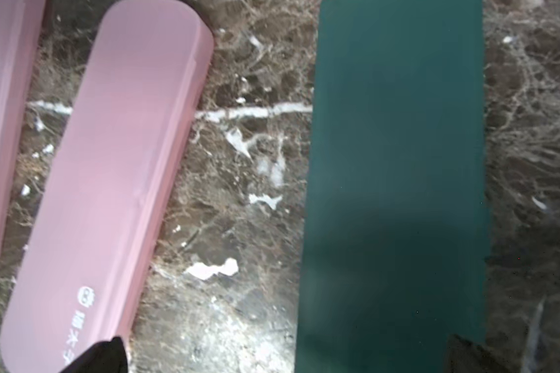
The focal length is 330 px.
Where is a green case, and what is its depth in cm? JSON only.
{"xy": [398, 213], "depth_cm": 13.1}
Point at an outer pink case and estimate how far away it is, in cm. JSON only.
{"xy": [82, 272], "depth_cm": 18.3}
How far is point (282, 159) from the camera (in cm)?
17.8
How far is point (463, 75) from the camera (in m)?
0.133
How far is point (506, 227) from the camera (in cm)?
14.3
